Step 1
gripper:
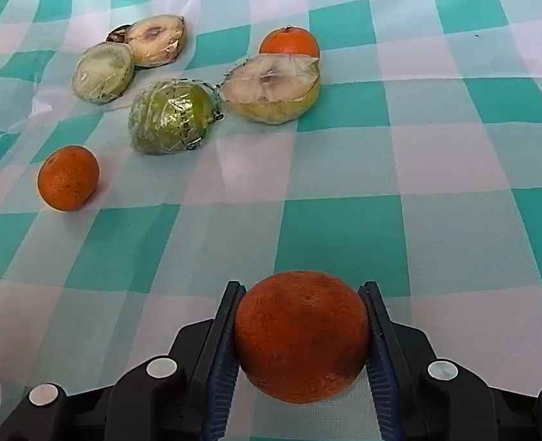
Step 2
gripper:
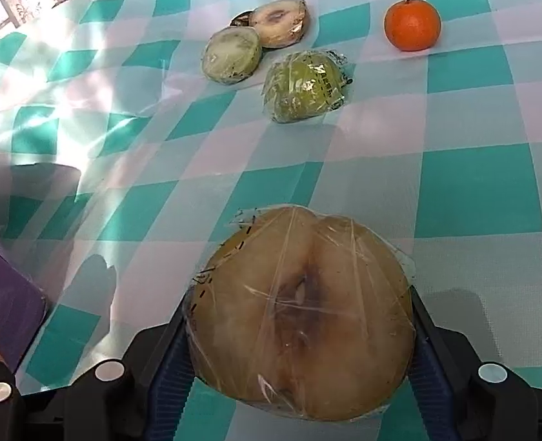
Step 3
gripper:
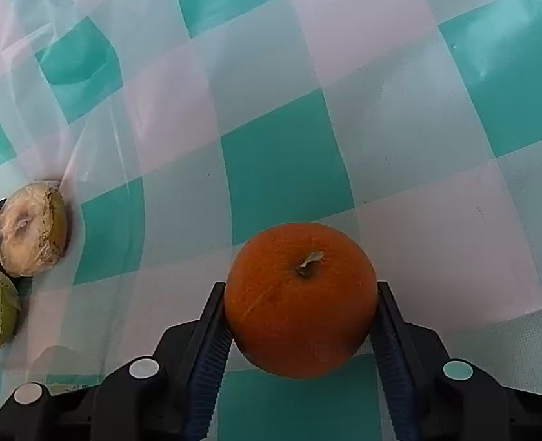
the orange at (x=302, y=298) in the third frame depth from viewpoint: 9.6 centimetres
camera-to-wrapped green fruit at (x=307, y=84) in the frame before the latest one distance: 24.8 centimetres
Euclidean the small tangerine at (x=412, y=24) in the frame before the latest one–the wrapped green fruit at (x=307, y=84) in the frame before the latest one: 9.4 centimetres
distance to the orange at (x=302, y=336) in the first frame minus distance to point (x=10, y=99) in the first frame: -23.9 centimetres
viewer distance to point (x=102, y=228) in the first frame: 21.4 centimetres
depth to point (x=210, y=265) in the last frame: 17.4 centimetres
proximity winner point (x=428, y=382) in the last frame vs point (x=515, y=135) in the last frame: point (x=428, y=382) in the last frame
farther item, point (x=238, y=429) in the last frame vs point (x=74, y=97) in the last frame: point (x=74, y=97) in the last frame
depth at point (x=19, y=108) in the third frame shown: 23.2 centimetres
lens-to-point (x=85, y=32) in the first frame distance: 38.5 centimetres
